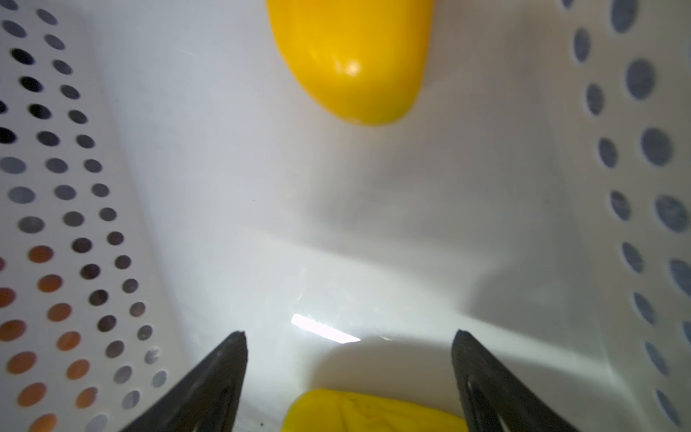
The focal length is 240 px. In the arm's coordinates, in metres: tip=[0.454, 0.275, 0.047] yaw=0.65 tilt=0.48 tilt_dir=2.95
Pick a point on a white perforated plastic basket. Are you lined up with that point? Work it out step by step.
White perforated plastic basket: at (202, 212)
Spot straight below the gripper: (365, 315)
Offset right in the image ≈ -0.100 m
Offset up in the image ≈ 0.043 m
Image right, in the arm's axes = (cos(yaw), sin(yaw)) = (cos(0.65), sin(0.65)) = (0.796, 0.605)
Image up, in the arm's axes = (-sin(yaw), cos(yaw)) = (-0.605, 0.796)
Move = offset right × image right + offset up × image up = -0.100 × (0.796, 0.605) + 0.043 × (-0.605, 0.796) = (-0.106, -0.026) m
New position = tip + move = (0.454, 0.275) + (-0.106, -0.026) = (0.348, 0.249) m
Distance to move = √((-0.106)² + (-0.026)²) = 0.109 m
Lined up (within 0.02 m)? 0.109 ≥ 0.02, so no
